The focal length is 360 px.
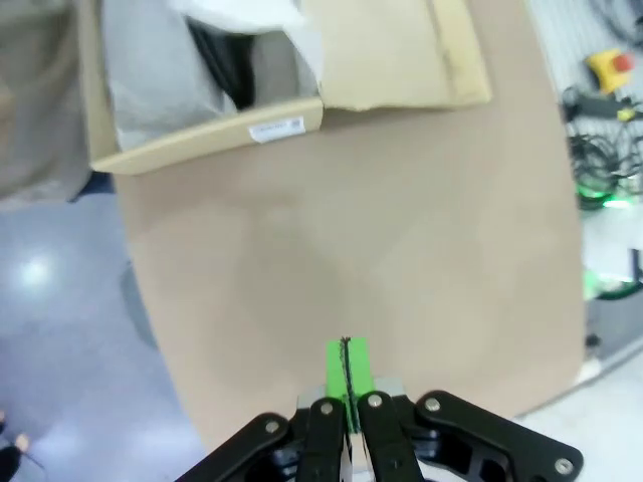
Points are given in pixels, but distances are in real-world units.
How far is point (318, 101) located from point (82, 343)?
5.206ft

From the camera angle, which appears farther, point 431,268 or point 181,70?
point 431,268

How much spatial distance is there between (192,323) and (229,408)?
0.412 feet

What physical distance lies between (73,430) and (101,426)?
216mm

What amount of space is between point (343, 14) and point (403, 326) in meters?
0.359

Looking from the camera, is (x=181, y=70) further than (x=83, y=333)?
No

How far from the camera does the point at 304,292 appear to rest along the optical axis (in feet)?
1.398

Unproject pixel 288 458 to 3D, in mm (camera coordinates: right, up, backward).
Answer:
(-10, -60, -92)

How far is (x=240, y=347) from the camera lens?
0.429 m

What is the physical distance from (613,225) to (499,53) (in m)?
0.366

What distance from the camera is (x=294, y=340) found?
1.421 feet

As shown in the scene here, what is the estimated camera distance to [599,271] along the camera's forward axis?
21.83 inches

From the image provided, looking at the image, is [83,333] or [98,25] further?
[83,333]

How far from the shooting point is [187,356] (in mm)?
427

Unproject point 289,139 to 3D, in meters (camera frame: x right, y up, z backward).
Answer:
(-0.038, 0.122, -0.399)

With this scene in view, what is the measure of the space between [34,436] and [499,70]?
8.131ft

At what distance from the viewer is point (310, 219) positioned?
0.414 m

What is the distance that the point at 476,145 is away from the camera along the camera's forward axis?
41.7cm

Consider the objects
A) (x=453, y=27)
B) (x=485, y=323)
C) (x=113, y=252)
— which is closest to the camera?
(x=453, y=27)

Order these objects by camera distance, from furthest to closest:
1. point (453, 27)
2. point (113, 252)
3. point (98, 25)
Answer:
point (113, 252), point (453, 27), point (98, 25)

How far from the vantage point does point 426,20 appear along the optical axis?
15.23 inches

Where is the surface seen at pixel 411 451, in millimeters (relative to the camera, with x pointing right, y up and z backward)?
(22, -50, -79)

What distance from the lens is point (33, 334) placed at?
130.5cm
